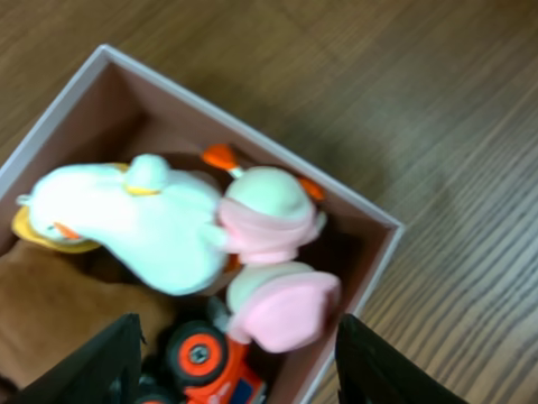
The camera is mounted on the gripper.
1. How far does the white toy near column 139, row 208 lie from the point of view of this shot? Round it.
20 centimeters.
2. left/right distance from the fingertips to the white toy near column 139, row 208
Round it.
5 centimeters left.
